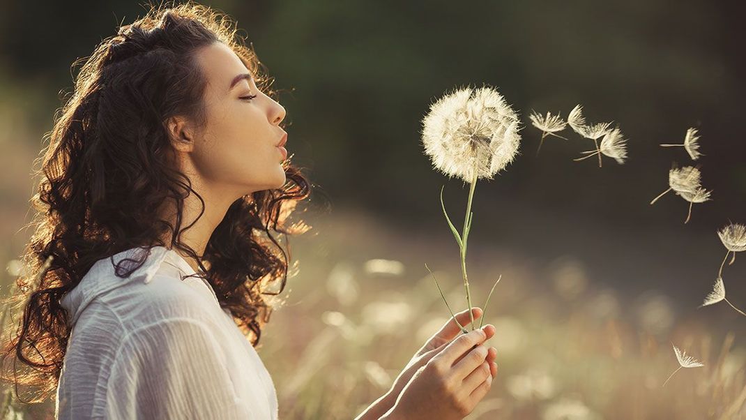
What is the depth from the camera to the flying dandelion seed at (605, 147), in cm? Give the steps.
Edges: (575, 161), (619, 128)
Real size across the line of sight ≈ 15.3 cm
Size in the image = √((619 - 575)² + (161 - 128)²) = 55 px
Focal length ≈ 800 px
Depth = focal length × real size / size in the image = 800 × 15.3 / 55 = 222.5 cm
